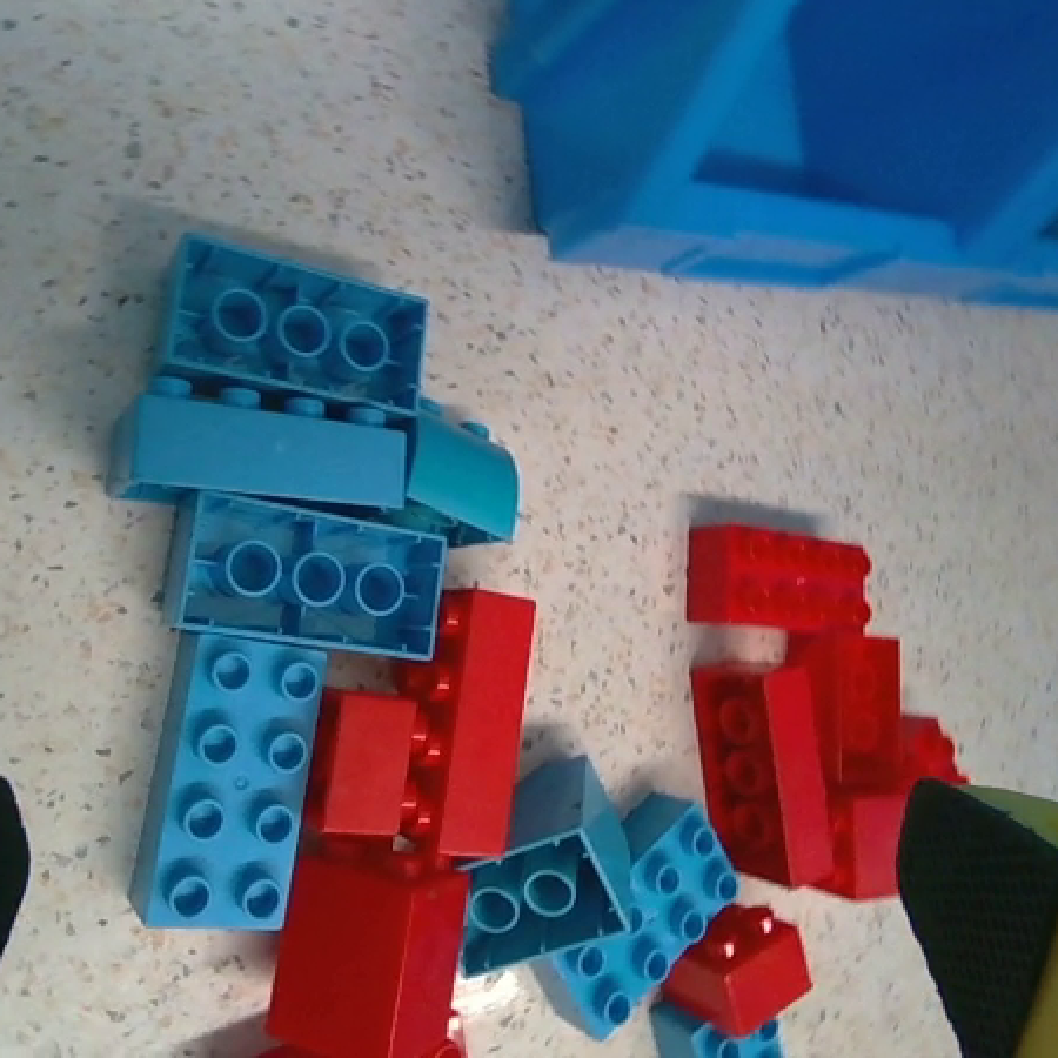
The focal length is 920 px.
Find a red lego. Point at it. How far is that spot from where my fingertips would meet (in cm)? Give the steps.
Where the fingertips would meet: pixel (461, 828), depth ≈ 9.3 cm
Red lego: pixel (744, 974), depth ≈ 25.4 cm
Forward = object depth − fingertip depth = 25.4 − 9.3 = 16.1 cm
Right of the fingertips ≈ 8.1 cm
Down from the fingertips ≈ 10.1 cm
Distance = √(forward² + right² + down²) = √(16.1² + 8.1² + 10.1²) = 20.7 cm
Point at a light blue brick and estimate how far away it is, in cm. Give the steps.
Position in the image: (598, 981)
Edge pixels: (552, 1004), (709, 826)
Size in pixels = √((709 − 552)² + (1004 − 826)²) = 237 px
Actual size ≈ 6.6 cm
Distance from the camera = focal length × actual size / size in pixels = 920 × 6.6 / 237 = 25.6 cm
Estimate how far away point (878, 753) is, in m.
0.30
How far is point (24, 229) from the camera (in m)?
0.22
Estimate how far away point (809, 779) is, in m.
0.27
